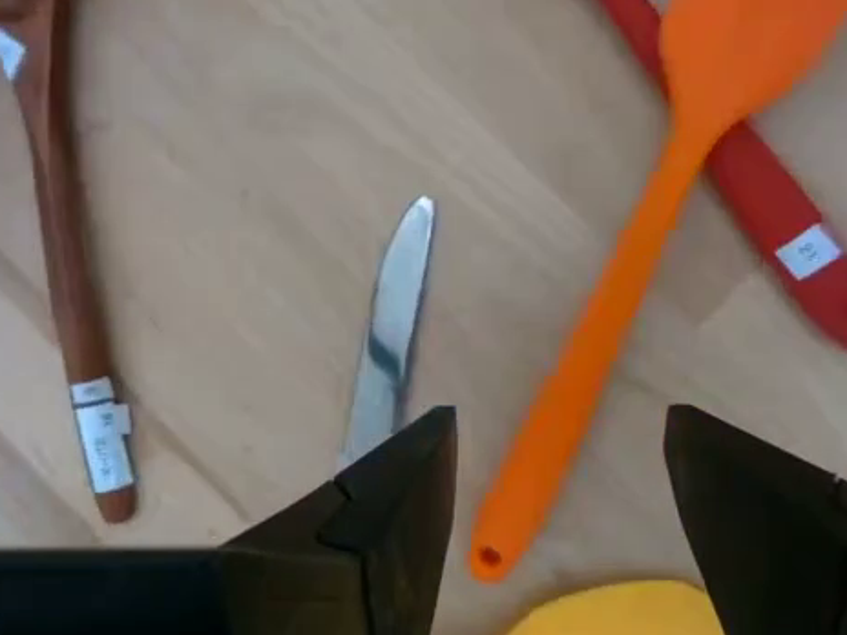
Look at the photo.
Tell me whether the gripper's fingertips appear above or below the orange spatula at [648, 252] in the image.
Below
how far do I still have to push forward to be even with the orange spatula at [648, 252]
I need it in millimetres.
Approx. 54 mm
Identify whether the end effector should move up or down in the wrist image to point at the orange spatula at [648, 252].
Up
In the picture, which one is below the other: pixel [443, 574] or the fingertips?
Pixel [443, 574]
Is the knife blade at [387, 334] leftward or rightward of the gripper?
Left
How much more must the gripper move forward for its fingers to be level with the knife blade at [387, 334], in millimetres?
Approx. 71 mm
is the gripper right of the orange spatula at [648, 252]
No
